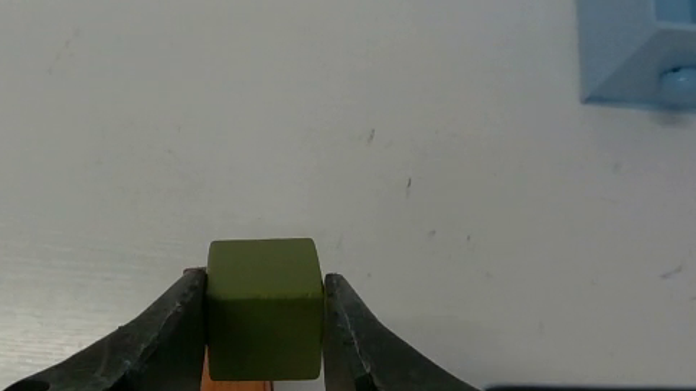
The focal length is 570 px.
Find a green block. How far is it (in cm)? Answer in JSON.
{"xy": [265, 297], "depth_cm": 13.8}
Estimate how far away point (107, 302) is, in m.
0.298
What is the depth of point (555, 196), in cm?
31.7
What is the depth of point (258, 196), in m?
0.316
